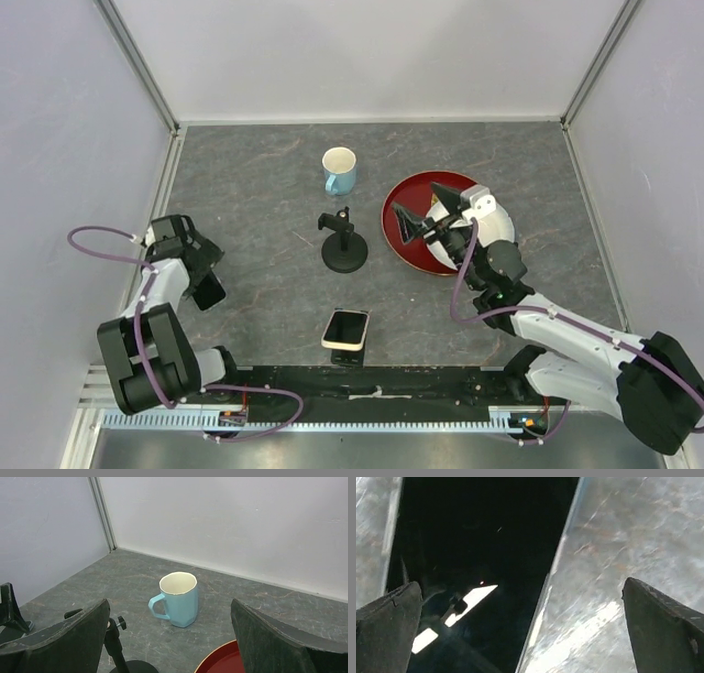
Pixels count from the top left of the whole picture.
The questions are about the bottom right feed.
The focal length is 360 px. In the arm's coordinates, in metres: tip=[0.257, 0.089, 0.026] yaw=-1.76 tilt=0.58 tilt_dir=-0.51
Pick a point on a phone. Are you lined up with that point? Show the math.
Phone: pixel (487, 544)
Spot straight below the gripper: (514, 573)
Error right in the image ~ -0.012 m
Error up in the image ~ 0.015 m
Image right, in the arm's axes = (cos(yaw), sin(yaw)) = (cos(-1.76), sin(-1.76)) = (-0.188, -0.982)
Image up, in the arm's axes = (-sin(yaw), cos(yaw)) = (0.982, -0.188)
Move = error right * image right + error up * image up = -0.012 * (-0.188, -0.982) + 0.015 * (0.982, -0.188) = (0.017, 0.009) m
Target = tip + move = (0.257, 0.089) + (0.017, 0.009) = (0.274, 0.098) m
Distance to move = sqrt(0.017**2 + 0.009**2) = 0.019 m
Lined up (within 0.02 m)? 0.019 < 0.02, so yes
